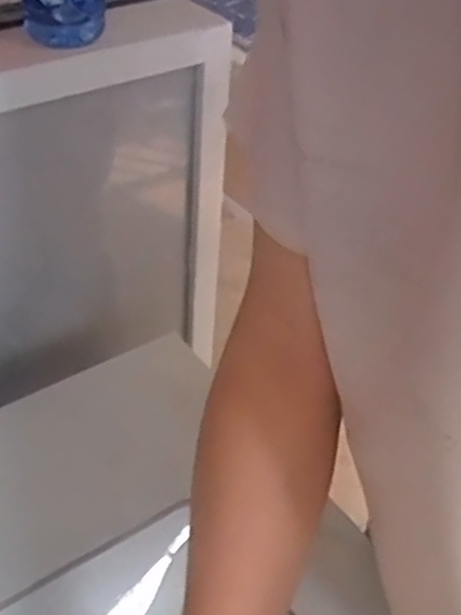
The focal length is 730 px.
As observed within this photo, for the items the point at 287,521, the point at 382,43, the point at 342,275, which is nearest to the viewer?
the point at 382,43

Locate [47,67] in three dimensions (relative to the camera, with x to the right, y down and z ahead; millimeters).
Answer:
(-161, -212, 615)

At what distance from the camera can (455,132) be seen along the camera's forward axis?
0.825 ft

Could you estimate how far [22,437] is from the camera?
2.305 ft

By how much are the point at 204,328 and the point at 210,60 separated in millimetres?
336

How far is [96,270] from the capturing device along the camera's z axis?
36.15 inches

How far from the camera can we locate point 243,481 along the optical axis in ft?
1.458

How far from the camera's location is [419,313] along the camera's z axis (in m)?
0.311

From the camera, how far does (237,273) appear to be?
2.870ft

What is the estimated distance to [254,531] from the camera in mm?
445

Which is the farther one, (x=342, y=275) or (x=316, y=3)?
(x=342, y=275)

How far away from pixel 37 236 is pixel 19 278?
2.20 inches

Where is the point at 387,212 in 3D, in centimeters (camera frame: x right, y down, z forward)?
(6.3, -3.9, 30.1)

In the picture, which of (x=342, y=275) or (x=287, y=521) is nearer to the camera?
(x=342, y=275)

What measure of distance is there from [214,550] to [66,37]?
459 millimetres

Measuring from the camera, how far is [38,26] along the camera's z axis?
2.160 ft

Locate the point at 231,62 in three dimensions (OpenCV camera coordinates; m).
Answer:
(0.001, -0.252, 0.733)

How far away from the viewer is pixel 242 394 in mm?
444

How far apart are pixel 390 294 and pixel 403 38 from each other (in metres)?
0.110

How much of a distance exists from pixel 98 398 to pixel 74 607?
206mm

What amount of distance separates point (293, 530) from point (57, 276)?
20.61 inches

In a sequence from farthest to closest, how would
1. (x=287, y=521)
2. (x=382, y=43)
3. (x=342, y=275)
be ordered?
(x=287, y=521) → (x=342, y=275) → (x=382, y=43)
